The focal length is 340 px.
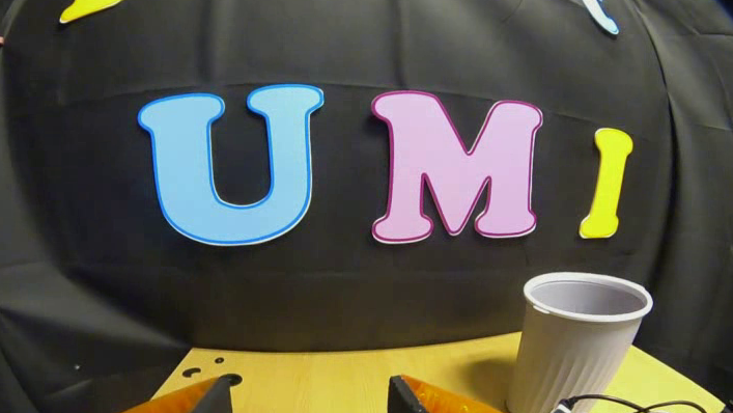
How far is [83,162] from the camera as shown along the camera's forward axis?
402 millimetres

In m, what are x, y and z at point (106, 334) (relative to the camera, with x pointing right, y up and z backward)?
(-0.527, -0.296, -0.477)

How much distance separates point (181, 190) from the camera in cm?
44.7

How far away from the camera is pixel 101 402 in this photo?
0.424 metres

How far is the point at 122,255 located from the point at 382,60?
575 millimetres

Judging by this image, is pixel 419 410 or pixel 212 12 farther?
pixel 212 12

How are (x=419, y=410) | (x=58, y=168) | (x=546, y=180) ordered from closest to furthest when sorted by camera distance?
(x=419, y=410) → (x=58, y=168) → (x=546, y=180)

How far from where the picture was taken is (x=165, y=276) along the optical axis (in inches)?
19.20

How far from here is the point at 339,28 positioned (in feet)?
1.524

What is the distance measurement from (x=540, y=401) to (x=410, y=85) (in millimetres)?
592

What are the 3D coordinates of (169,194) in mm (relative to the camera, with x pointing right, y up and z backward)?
(-299, 26, -443)

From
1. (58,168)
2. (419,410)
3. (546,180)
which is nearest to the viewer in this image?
(419,410)

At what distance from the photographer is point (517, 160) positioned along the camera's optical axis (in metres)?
0.551

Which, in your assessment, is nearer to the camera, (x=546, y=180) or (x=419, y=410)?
(x=419, y=410)

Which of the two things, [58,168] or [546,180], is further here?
[546,180]

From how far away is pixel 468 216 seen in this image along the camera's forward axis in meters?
0.552

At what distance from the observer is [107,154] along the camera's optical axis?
1.344 ft

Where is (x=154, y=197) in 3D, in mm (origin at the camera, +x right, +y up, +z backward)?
(-328, 22, -443)

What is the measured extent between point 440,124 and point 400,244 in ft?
0.763

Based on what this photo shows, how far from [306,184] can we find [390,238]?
16.8 cm

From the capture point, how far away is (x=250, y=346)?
1.870 feet

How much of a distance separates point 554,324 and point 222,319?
557mm

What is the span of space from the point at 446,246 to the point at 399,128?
243 mm
